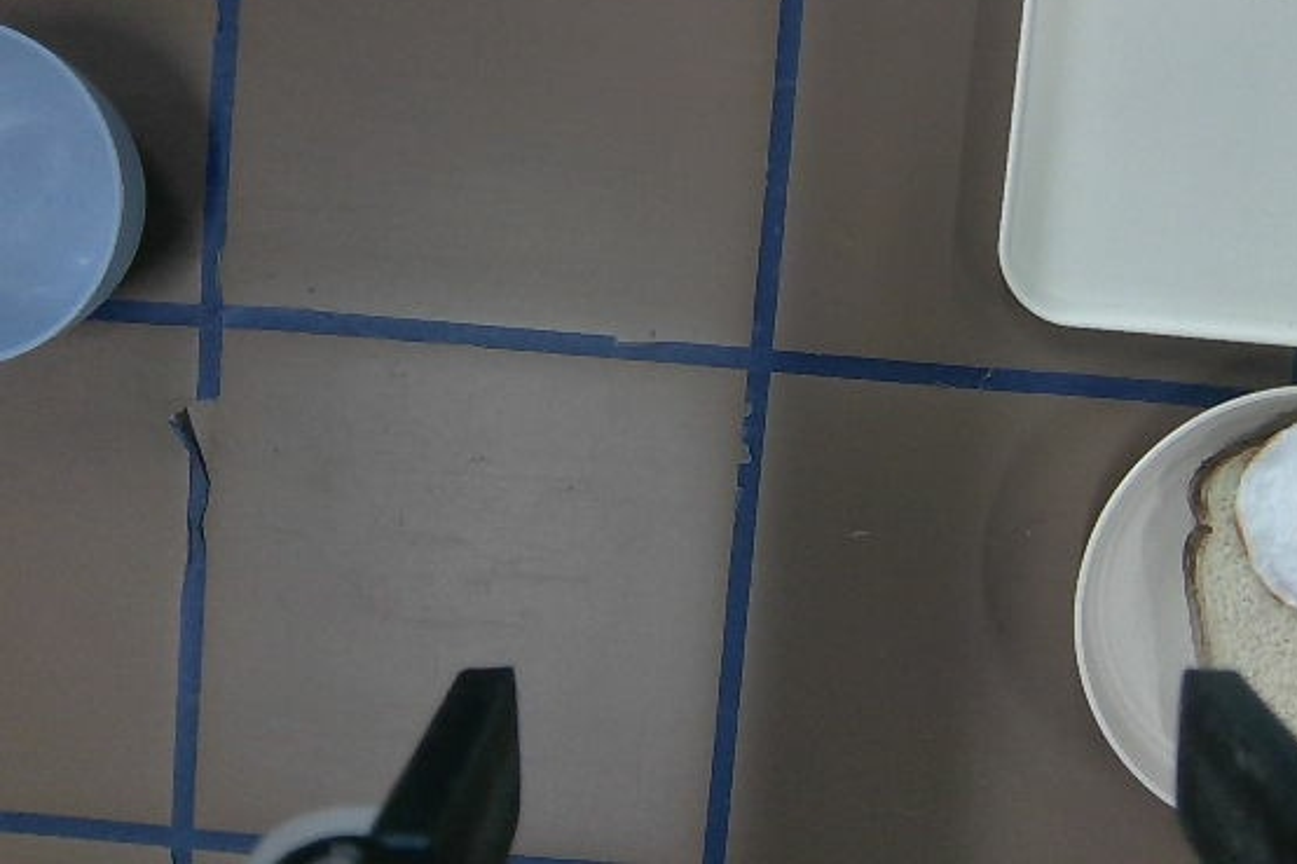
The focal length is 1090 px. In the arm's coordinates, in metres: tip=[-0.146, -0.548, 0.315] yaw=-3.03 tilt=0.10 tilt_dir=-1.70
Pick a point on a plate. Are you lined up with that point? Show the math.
Plate: at (1136, 654)
Spot straight below the gripper: (773, 423)
Error right in the picture ≈ 0.159 m
Error up in the picture ≈ -0.104 m
Picture right, in the arm's axes = (cos(yaw), sin(yaw)) = (cos(-3.03), sin(-3.03)) = (-0.994, -0.111)
Picture up, in the arm's axes = (-sin(yaw), cos(yaw)) = (0.111, -0.994)
Move = error right × picture right + error up × picture up = 0.159 × (-0.994, -0.111) + (-0.104) × (0.111, -0.994) = (-0.170, 0.086) m
Target = tip + move = (-0.146, -0.548) + (-0.170, 0.086) = (-0.316, -0.462) m
Distance to move = √((-0.170)² + 0.086²) = 0.191 m
Lined up (within 0.02 m)? 0.191 ≥ 0.02, so no
